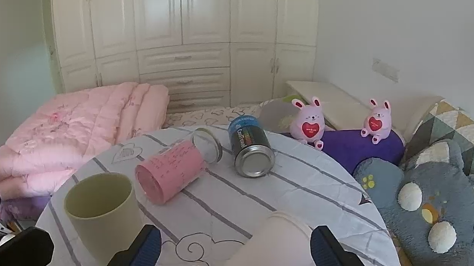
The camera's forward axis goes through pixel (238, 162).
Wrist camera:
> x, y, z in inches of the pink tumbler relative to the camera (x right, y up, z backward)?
(-3.4, 0.0, -12.7)
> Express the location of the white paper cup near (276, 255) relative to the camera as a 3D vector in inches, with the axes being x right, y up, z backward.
(1.6, -3.2, -8.2)
